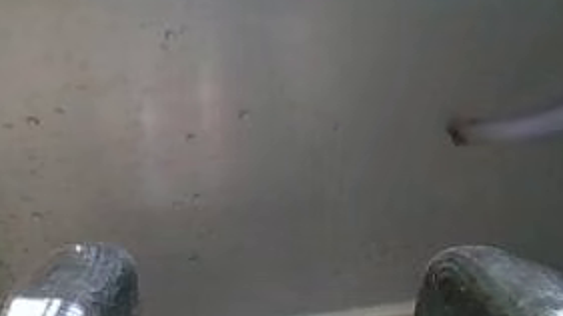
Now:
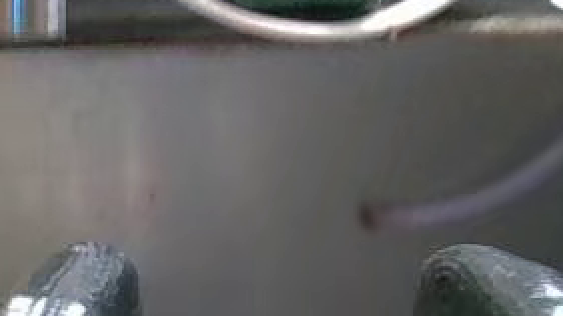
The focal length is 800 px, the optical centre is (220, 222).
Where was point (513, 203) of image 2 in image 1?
out of view
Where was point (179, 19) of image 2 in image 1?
out of view
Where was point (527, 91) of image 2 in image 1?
out of view
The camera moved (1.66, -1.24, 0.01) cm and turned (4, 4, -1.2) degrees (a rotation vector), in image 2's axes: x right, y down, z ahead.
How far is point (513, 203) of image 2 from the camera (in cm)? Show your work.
Same point in image 1: out of view, so can't triangulate
Depth ≈ 44.4 cm
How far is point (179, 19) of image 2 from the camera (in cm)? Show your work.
Same point in image 1: out of view, so can't triangulate
Depth ≈ 34.9 cm
